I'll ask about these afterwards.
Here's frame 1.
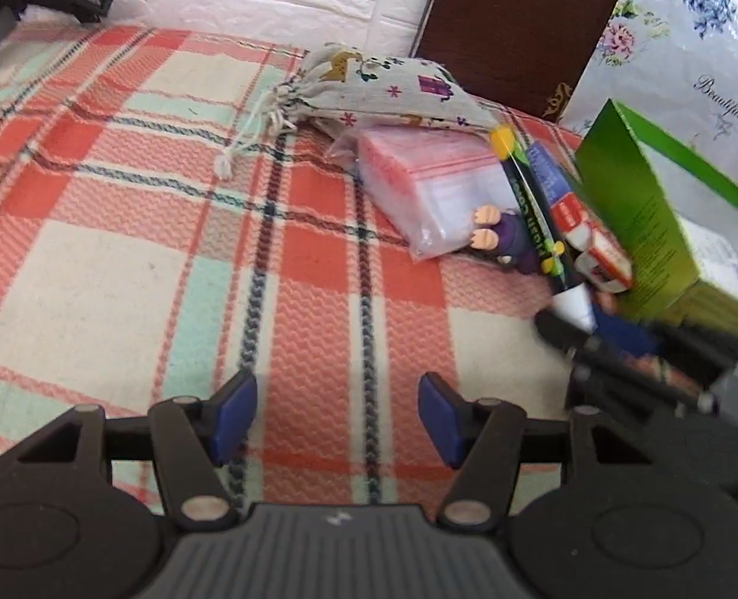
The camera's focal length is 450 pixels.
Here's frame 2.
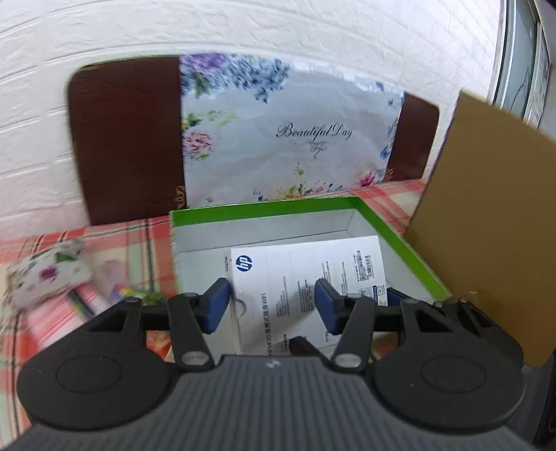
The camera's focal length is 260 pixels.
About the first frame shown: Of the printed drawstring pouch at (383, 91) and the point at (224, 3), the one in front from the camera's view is the printed drawstring pouch at (383, 91).
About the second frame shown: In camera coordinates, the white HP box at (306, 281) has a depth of 156mm.
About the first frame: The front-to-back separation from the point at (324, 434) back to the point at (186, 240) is 29mm.
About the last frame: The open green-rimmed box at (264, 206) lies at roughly 336mm from the camera.
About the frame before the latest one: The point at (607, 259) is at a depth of 228mm.
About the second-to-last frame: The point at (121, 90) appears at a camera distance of 241mm.
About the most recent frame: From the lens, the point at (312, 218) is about 378mm away.
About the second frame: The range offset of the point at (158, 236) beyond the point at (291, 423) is 316mm.
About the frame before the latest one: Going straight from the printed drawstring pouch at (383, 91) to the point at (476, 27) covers 204mm.
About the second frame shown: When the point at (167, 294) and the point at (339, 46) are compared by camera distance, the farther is the point at (339, 46).
